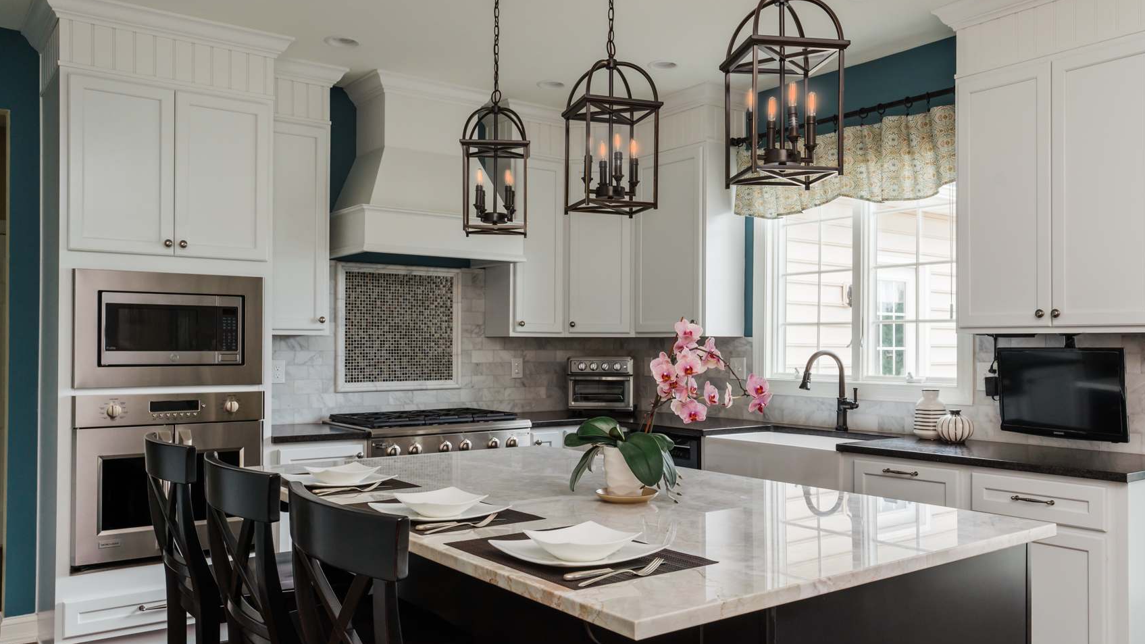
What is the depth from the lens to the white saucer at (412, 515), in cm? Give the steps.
Opposite edges: (369, 507), (509, 507)
Real span parallel to the image plane ≈ 34.0 cm
Span in pixels = 509 - 369 = 140 px
Focal length ≈ 910 px
Distance = focal length × real span / span in pixels = 910 × 34.0 / 140 = 221.0 cm
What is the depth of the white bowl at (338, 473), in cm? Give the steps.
Opposite edges: (310, 476), (378, 468)
Real span parallel to the image plane ≈ 19.7 cm
Span in pixels = √((378 - 310)² + (476 - 468)²) = 68 px
Distance = focal length × real span / span in pixels = 910 × 19.7 / 68 = 263.6 cm
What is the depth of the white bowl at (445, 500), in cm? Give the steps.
Opposite edges: (406, 506), (485, 496)
Real span parallel to the image plane ≈ 19.4 cm
Span in pixels = √((485 - 406)² + (506 - 496)²) = 80 px
Distance = focal length × real span / span in pixels = 910 × 19.4 / 80 = 220.7 cm
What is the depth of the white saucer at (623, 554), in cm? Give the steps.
Opposite edges: (488, 543), (666, 547)
Real span parallel to the image plane ≈ 33.9 cm
Span in pixels = √((666 - 488)² + (547 - 543)²) = 178 px
Distance = focal length × real span / span in pixels = 910 × 33.9 / 178 = 173.3 cm
